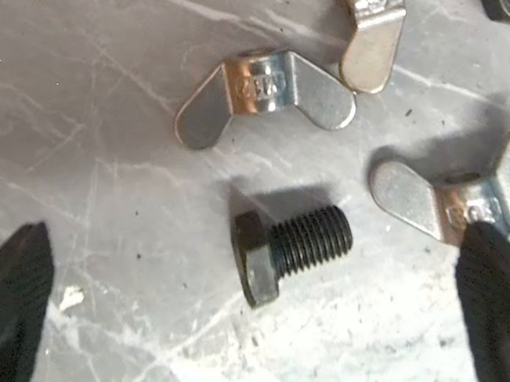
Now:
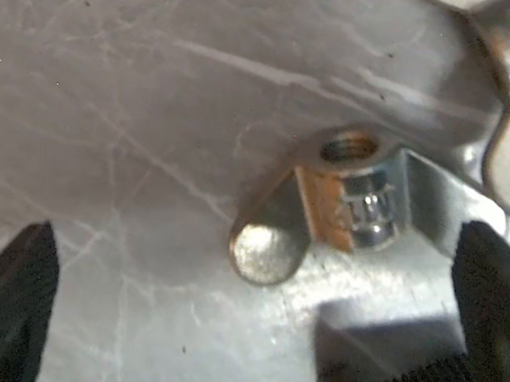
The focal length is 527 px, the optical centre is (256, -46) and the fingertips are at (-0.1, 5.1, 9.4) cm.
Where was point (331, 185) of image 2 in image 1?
[242, 69]
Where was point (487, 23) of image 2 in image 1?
out of view
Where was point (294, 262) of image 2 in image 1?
[217, 133]
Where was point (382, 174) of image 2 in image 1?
[275, 62]
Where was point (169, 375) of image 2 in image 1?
[124, 233]
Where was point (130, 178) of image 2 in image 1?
[106, 84]
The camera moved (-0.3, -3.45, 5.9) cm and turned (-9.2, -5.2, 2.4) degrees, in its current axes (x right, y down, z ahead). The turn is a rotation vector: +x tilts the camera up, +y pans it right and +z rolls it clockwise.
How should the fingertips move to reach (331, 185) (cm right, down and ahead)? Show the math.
Match in image 1: (242, 69)
Lens distortion: small
Corrected for the turn = (242, 69) rotated by (9.2, 5.2, -2.4) degrees = (293, -18)
Parallax in y = -18 − 185 = -203 px
Pixels from centre = -18 − (-46) = 28 px
Depth = (focal length × move down − pixels from centre × move ahead) ÷ parallax = (527 × (-3.45) − 28 × 5.9) ÷ (-203) = (-1818.15 − 165.2) ÷ (-203) = -1983.35 ÷ (-203) = 9.8 cm
Right of the camera ≈ 1.4 cm
Down from the camera ≈ 4.0 cm
From the fingertips = (right, down, depth) − fingertips = (1.4, 4.0, 9.8) − (-0.1, 5.1, 9.4) = (1.5, -1.1, 0.4) cm
Between the fingers? maybe
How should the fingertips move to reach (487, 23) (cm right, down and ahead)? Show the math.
Match in image 1: out of view, so can't triangulate
Estimated depth ≈ 10.1 cm
Right of the camera = (x − centre x) × depth ÷ focal length = (487 − 256) × 10.1 ÷ 527 = 4.4 cm
Down from the camera = (y − centre y) × depth ÷ focal length = (23 − (-46)) × 10.1 ÷ 527 = 1.3 cm
From the fingertips = (right, down, depth) − fingertips = (4.4, 1.3, 10.1) − (-0.1, 5.1, 9.4) = (4.5, -3.8, 0.7) cm
Between the fingers? no
